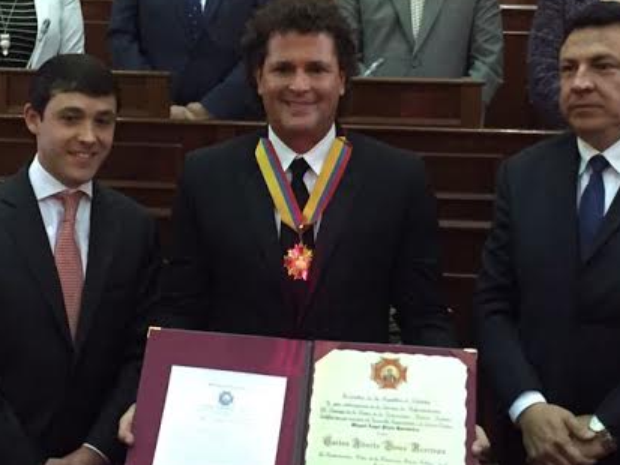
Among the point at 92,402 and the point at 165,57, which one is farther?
the point at 165,57

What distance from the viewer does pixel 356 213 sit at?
170cm

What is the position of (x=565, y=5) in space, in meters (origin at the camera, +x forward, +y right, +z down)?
(2.70, 0.57, -0.51)

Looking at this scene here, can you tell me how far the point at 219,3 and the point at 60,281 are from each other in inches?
50.4

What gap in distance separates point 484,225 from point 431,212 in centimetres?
76

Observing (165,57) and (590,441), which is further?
(165,57)

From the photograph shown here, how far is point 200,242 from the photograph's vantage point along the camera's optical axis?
5.68 feet

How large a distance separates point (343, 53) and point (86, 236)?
0.49 meters

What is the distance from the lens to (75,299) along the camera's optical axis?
5.83 ft

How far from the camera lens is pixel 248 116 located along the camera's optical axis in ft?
9.38

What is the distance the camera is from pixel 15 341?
68.3 inches

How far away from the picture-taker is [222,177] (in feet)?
5.65

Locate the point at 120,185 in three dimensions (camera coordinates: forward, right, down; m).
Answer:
(2.55, -0.41, -0.10)

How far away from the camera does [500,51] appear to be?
112 inches

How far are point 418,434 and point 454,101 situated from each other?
3.63 ft

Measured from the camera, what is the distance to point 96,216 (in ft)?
5.91

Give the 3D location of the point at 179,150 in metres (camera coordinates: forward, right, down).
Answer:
(2.54, -0.28, -0.18)

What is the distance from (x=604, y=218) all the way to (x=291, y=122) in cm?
45

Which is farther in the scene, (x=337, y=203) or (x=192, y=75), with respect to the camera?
(x=192, y=75)

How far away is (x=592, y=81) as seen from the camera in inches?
64.5

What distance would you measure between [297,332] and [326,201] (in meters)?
0.19
